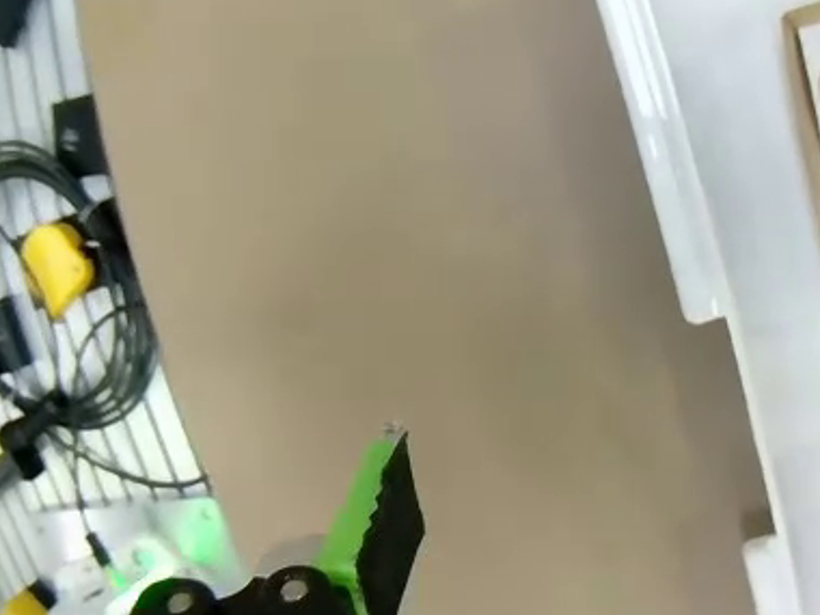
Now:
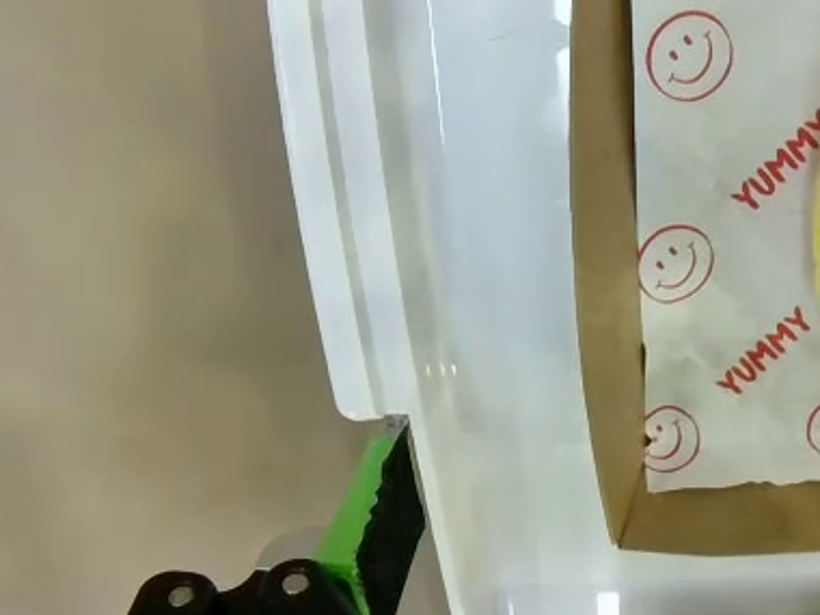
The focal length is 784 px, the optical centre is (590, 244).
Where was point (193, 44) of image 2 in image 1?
[545, 133]
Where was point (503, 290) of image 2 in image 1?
[763, 238]
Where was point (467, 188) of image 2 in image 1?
[734, 183]
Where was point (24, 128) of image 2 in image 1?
[409, 208]
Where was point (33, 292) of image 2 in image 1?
[415, 326]
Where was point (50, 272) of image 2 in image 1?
[433, 307]
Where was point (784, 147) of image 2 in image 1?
out of view
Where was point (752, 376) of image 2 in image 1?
out of view
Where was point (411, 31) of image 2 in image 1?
[691, 101]
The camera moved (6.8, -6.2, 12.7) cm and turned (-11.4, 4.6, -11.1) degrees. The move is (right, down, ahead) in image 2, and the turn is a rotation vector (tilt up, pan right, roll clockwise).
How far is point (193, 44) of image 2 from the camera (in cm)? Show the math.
Match in image 1: (545, 133)
Lens distortion: too large to triangulate
Estimated depth ≈ 16.7 cm
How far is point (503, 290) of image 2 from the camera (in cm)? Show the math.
Match in image 1: (763, 238)
Lens distortion: small
Without the rotation = (763, 238) rotated by (11.4, -4.6, 11.1) degrees = (714, 110)
Parallax in x = 714 − 503 = 211 px
Pixels from centre = 714 − 590 = 124 px
Depth = (focal length × move right − pixels from centre × move ahead) ÷ parallax = (784 × 6.8 − 124 × 12.7) ÷ 211 = (5331.2 − 1574.8) ÷ 211 = 3756.4 ÷ 211 = 17.8 cm
